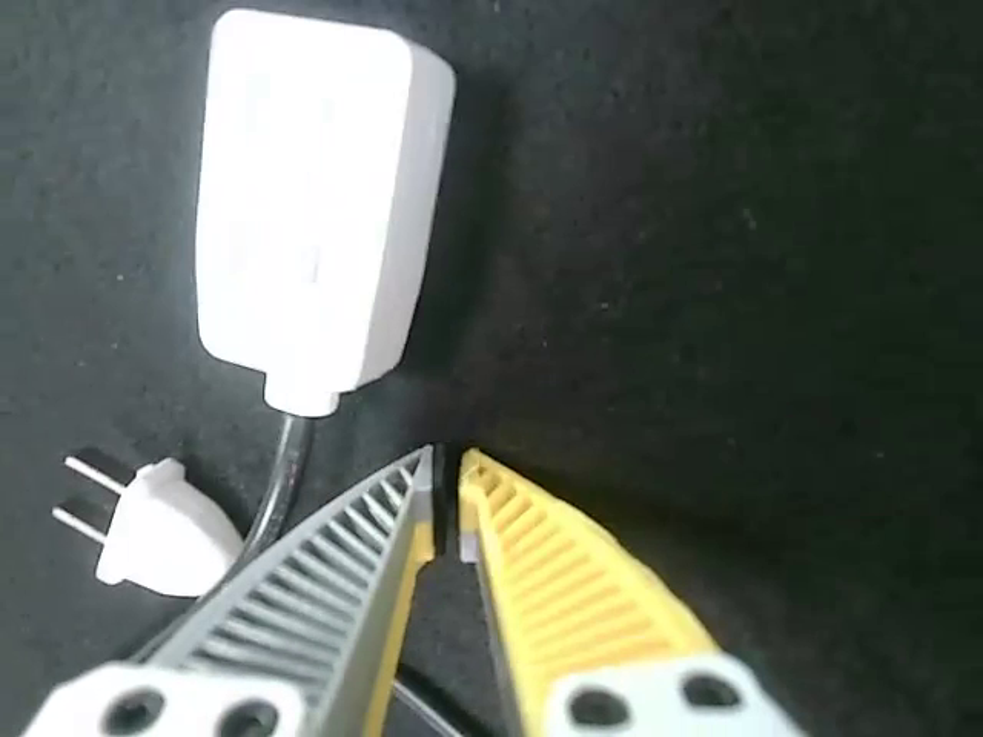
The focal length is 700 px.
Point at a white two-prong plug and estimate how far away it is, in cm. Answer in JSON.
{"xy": [169, 541], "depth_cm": 15.1}
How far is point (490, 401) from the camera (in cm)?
12.7
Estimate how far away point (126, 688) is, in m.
0.073
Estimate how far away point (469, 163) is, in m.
0.115
